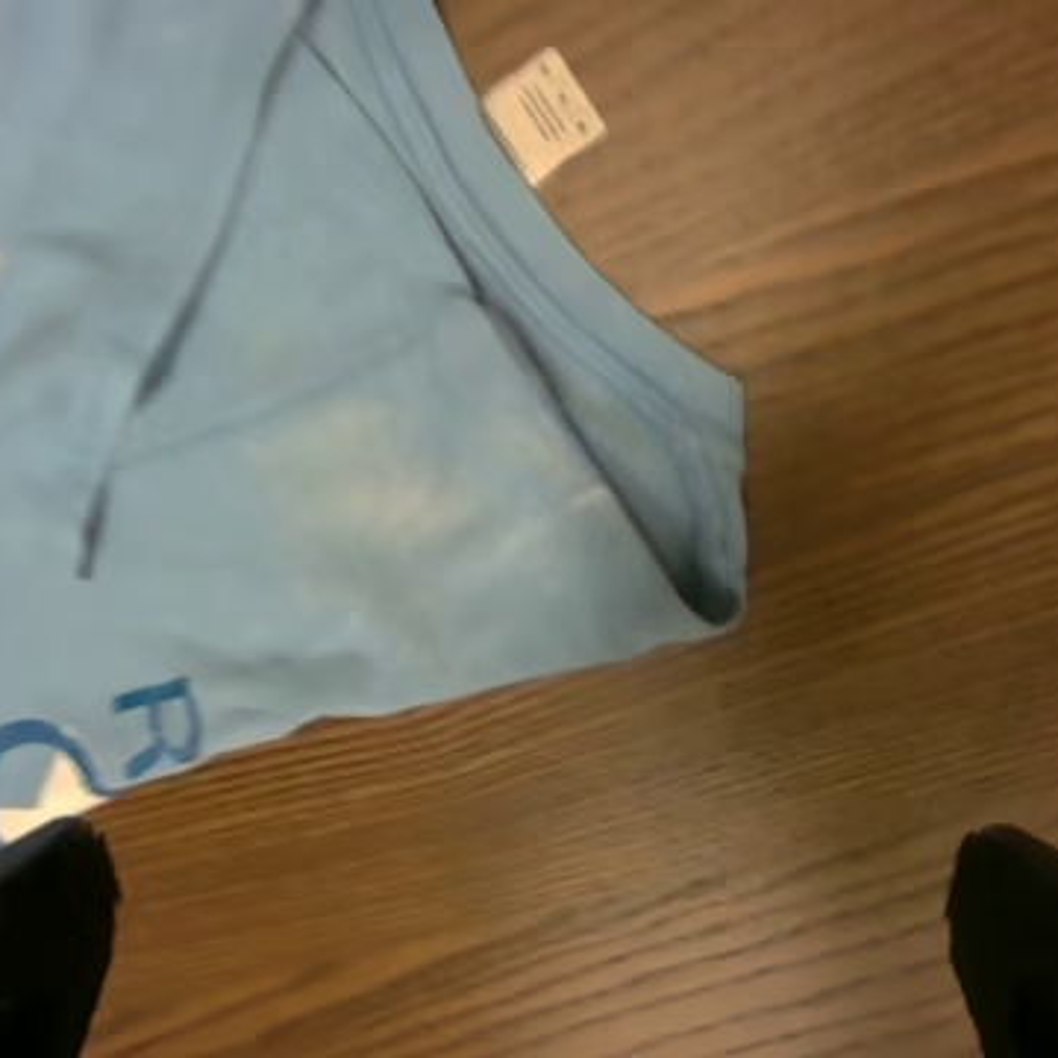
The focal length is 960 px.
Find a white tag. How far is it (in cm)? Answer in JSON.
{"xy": [548, 121], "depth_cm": 24.4}
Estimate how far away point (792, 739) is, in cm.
26.1
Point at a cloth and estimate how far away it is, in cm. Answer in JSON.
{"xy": [157, 439], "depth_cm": 27.9}
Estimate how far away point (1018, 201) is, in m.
0.228
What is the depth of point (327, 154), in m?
0.255
